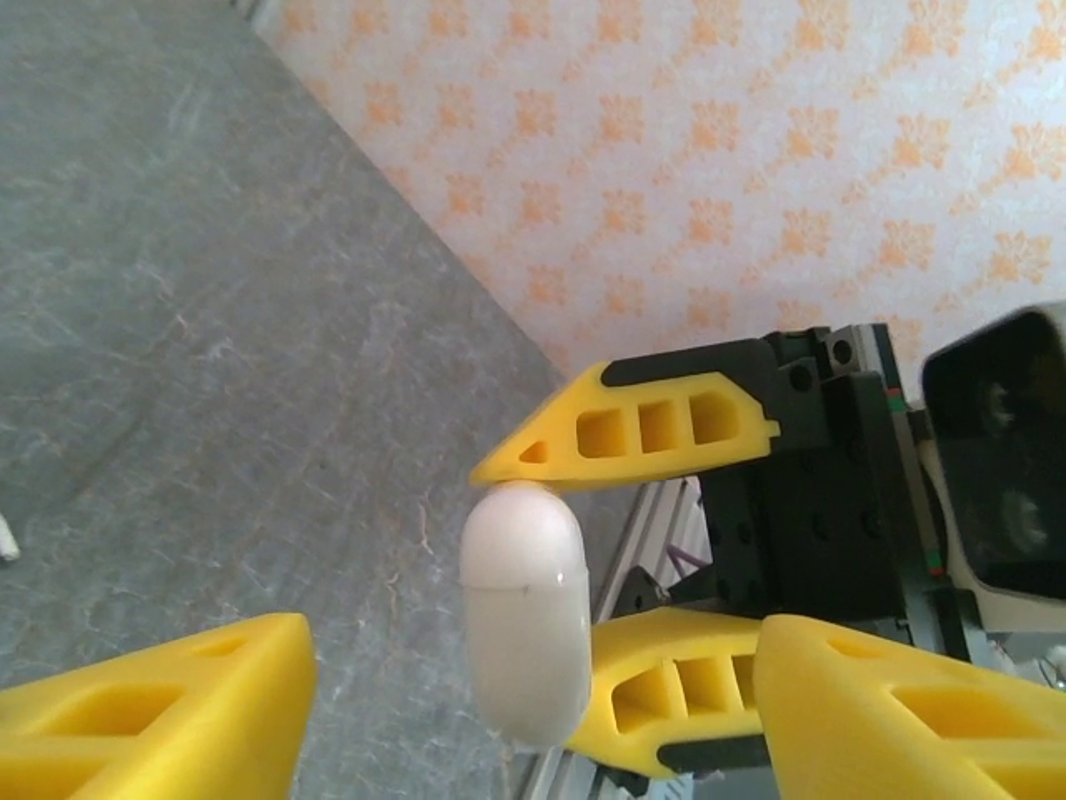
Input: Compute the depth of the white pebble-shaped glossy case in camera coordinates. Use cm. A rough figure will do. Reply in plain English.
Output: 10 cm, roughly.
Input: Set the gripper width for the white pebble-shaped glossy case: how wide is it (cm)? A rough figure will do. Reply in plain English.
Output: Around 2 cm, I'd say.
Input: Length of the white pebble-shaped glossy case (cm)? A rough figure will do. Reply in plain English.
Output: Somewhere around 4 cm.
